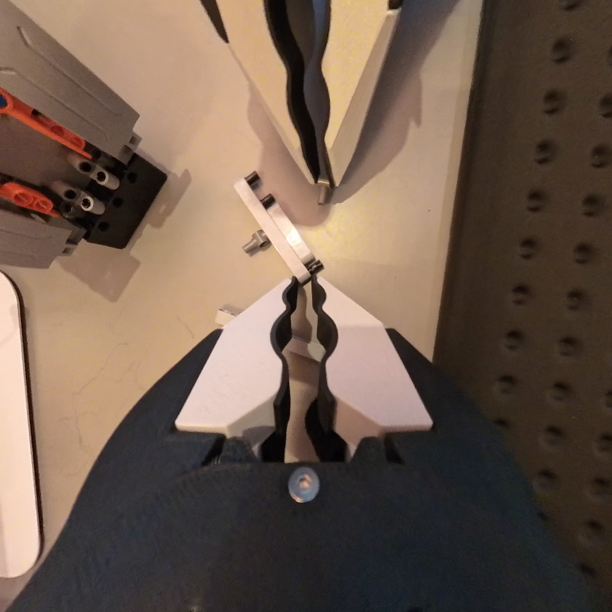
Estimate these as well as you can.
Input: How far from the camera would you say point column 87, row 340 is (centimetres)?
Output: Around 17.5 cm.
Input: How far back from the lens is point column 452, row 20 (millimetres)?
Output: Around 138 mm.
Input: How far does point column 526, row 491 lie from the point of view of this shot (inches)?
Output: Around 2.0 in.
